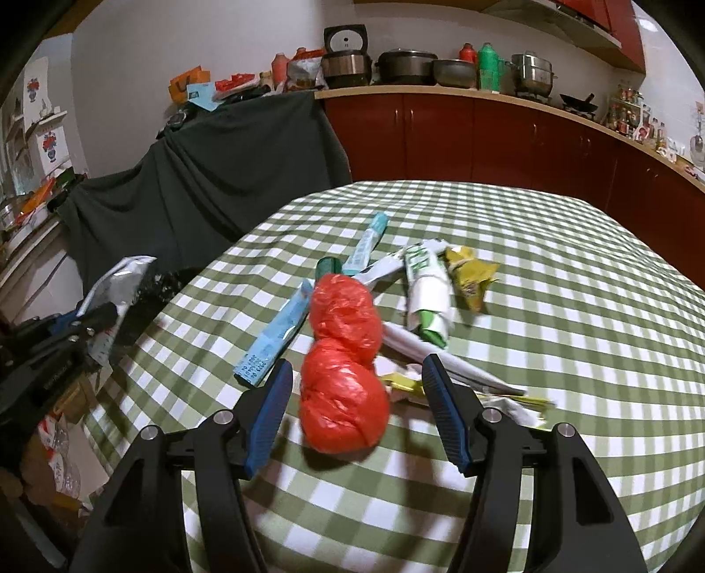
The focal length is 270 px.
Q1. I need the width of the red plastic bag at (343, 411).
A1. Approx. 4.0 cm

Q2. The yellow wrapper at (471, 273) and the red plastic bag at (343, 411): which one is nearer to the camera?
A2. The red plastic bag

Q3. what's the real distance the yellow wrapper at (471, 273) to the red plastic bag at (343, 411)
A3. Approx. 14.0 cm

